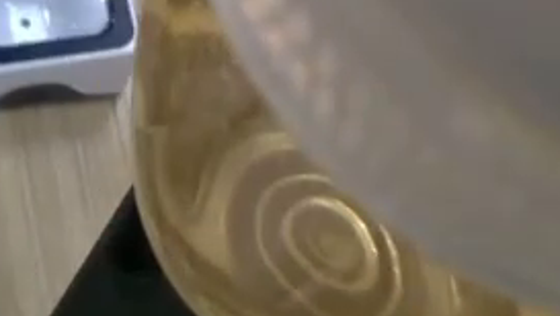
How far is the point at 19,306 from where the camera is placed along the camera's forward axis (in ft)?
1.288

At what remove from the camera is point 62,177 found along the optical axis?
42.0 centimetres

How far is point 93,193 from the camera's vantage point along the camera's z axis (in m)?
0.424

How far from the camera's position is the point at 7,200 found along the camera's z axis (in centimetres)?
40.4

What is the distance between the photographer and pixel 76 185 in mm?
422

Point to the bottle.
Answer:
(384, 243)

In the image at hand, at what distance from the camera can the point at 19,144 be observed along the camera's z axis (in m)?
0.414

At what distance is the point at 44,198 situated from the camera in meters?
0.413

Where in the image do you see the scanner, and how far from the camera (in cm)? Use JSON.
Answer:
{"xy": [23, 9], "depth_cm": 37.2}

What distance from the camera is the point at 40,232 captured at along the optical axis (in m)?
0.407

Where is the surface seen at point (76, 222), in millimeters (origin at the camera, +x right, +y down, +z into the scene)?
(-117, 37, 416)
